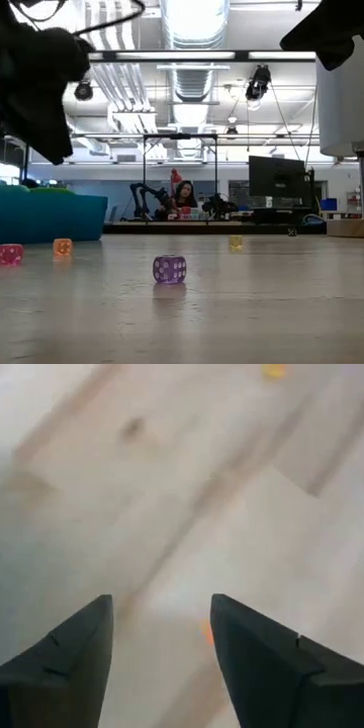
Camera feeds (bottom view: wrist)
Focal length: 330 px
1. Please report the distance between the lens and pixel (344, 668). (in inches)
2.6 in
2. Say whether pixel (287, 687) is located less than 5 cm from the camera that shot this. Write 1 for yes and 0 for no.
0
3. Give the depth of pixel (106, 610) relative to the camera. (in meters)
0.089 m
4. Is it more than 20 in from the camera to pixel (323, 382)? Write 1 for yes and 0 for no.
0
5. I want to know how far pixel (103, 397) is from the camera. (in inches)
8.5 in
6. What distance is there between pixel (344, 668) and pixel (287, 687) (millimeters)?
11 mm
